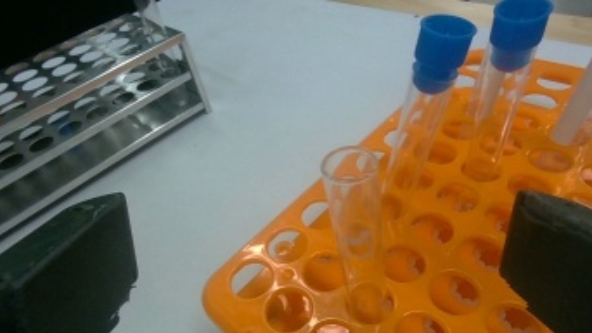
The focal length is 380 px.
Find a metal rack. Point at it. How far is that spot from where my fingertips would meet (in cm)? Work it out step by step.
Where the fingertips would meet: at (319, 230), depth ≈ 11.2 cm
Metal rack: at (97, 118), depth ≈ 28.7 cm
Forward = object depth − fingertip depth = 28.7 − 11.2 = 17.5 cm
Right of the fingertips ≈ -15.6 cm
Down from the fingertips ≈ -7.5 cm
Distance = √(forward² + right² + down²) = √(17.5² + (-15.6)² + (-7.5)²) = 24.6 cm
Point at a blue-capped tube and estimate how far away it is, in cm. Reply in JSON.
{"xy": [495, 80], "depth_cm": 13.7}
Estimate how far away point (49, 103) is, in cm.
25.5
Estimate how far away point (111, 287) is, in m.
0.078
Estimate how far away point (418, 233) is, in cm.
16.3
